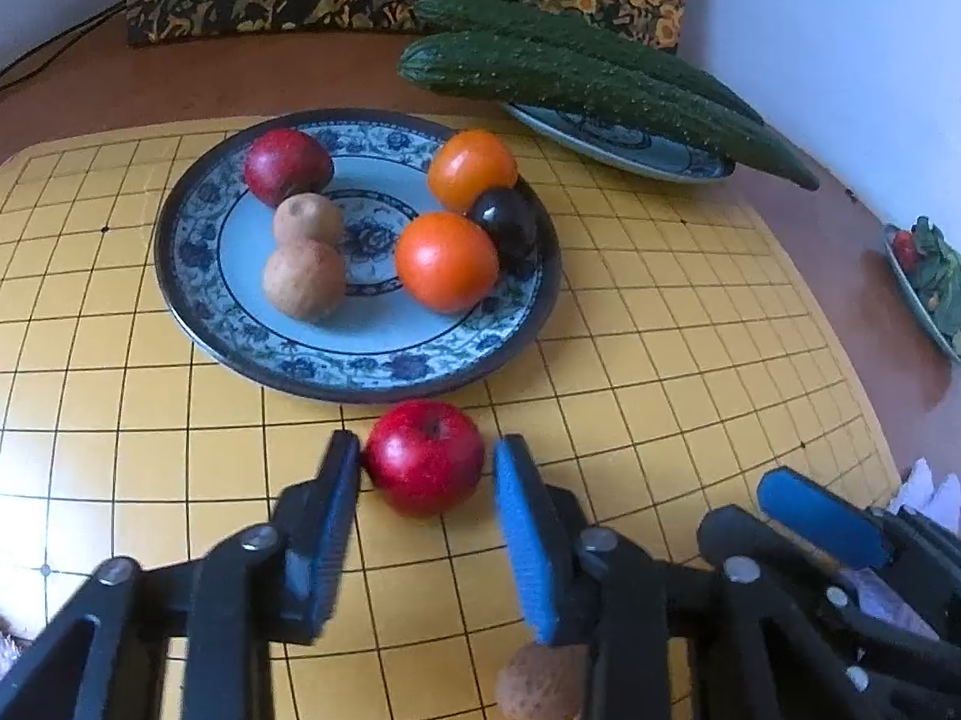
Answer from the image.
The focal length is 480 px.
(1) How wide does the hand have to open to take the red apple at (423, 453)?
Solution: Probably around 2.8 cm.
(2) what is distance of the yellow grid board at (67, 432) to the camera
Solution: The depth is 11.8 cm.
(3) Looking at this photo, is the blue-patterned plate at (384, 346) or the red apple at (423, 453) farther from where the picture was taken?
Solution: The blue-patterned plate is the more distant one.
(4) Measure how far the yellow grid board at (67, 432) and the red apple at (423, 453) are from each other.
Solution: roughly 11.1 cm
